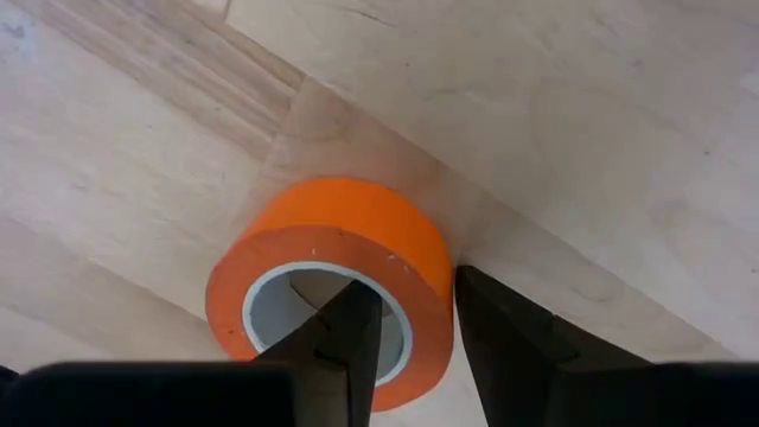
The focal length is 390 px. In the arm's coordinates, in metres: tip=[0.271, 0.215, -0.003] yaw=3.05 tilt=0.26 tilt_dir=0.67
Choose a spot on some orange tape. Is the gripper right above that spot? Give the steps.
Orange tape: pixel (338, 221)
Going straight down, the gripper lands at: (419, 280)
Error right in the picture ≈ -0.016 m
Error up in the picture ≈ 0.030 m
Picture right, in the arm's axes = (cos(yaw), sin(yaw)) = (cos(3.05), sin(3.05)) = (-0.996, 0.091)
Picture up, in the arm's axes = (-sin(yaw), cos(yaw)) = (-0.091, -0.996)
Move = error right · picture right + error up · picture up = -0.016 · (-0.996, 0.091) + 0.030 · (-0.091, -0.996) = (0.013, -0.031) m
Target = tip + move = (0.271, 0.215) + (0.013, -0.031) = (0.284, 0.184) m
Length of the move = √(0.013² + (-0.031)²) = 0.034 m
Lined up (within 0.02 m)? 0.034 ≥ 0.02, so no
